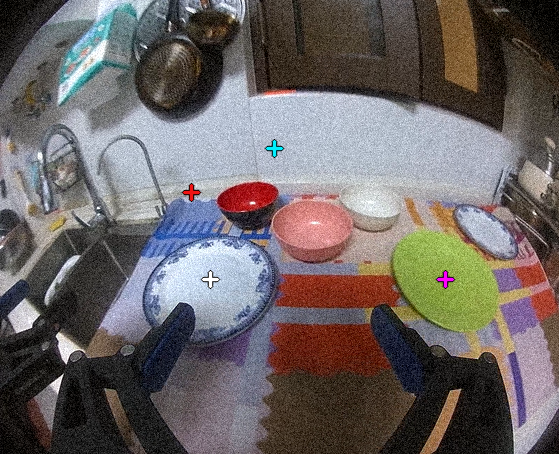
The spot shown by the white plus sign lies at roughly 313 millimeters from the camera.
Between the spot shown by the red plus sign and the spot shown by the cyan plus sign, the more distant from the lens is the spot shown by the red plus sign.
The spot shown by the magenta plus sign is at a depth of 268 millimeters.
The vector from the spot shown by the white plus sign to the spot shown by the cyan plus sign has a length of 294 millimeters.
